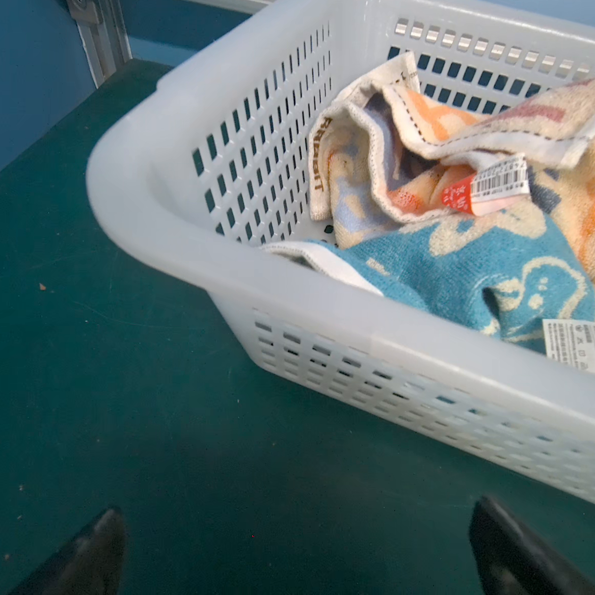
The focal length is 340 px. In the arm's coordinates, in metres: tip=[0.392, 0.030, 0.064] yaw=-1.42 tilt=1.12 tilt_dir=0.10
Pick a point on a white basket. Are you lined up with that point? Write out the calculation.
White basket: pixel (196, 173)
Spot straight below the gripper: (277, 542)
Gap right in the image ~ -0.039 m
Gap up in the image ~ 0.092 m
Image right, in the arm's axes = (cos(yaw), sin(yaw)) = (cos(-1.42), sin(-1.42)) = (0.150, -0.989)
Image up, in the arm's axes = (-sin(yaw), cos(yaw)) = (0.989, 0.150)
Move = gap right * image right + gap up * image up = -0.039 * (0.150, -0.989) + 0.092 * (0.989, 0.150) = (0.085, 0.052) m
Goal = tip + move = (0.392, 0.030) + (0.085, 0.052) = (0.477, 0.082) m
Length of the move = sqrt(0.085**2 + 0.052**2) = 0.100 m
Lined up (within 0.02 m)? 0.100 >= 0.02, so no
